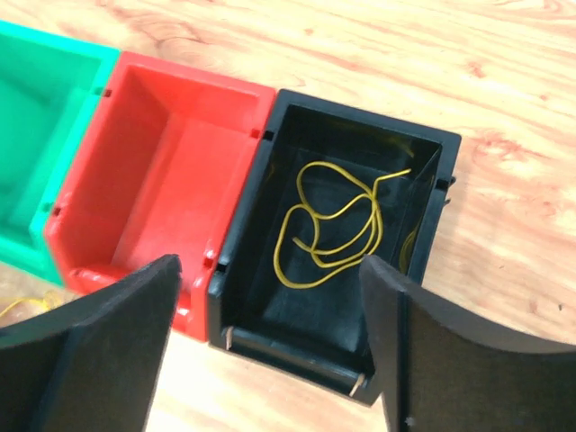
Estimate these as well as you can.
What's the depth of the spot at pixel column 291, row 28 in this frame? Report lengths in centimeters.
About 35.4 centimeters from the camera.
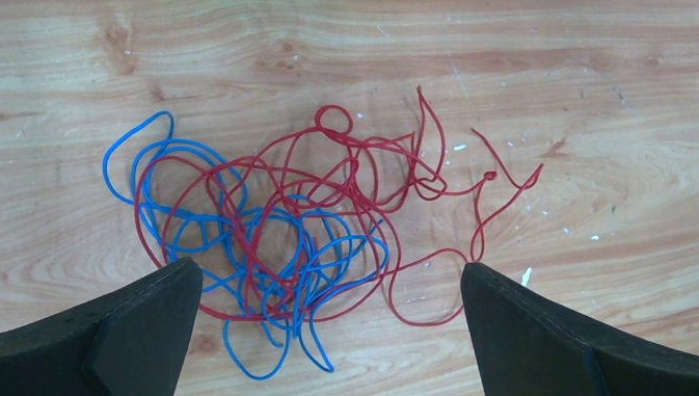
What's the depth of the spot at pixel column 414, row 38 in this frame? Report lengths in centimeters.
About 28.8 centimeters from the camera.
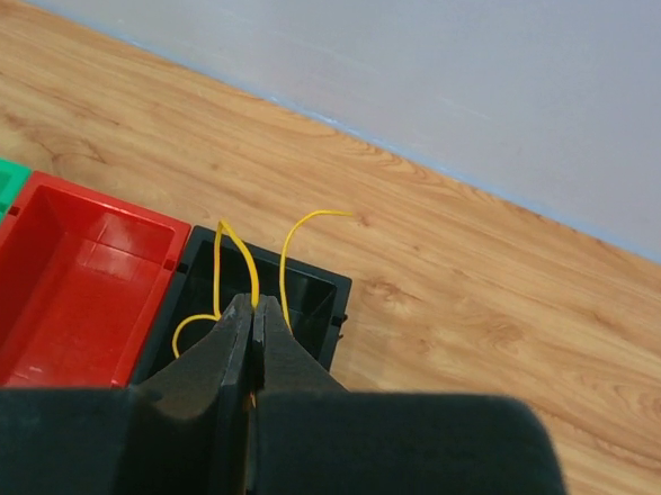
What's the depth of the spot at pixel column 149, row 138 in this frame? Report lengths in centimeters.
About 44.3 centimeters from the camera.
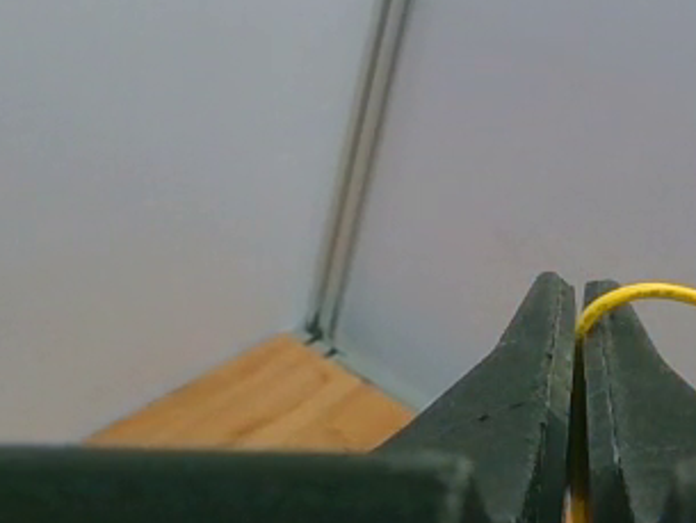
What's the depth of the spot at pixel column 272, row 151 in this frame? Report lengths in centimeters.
About 102.7 centimeters from the camera.
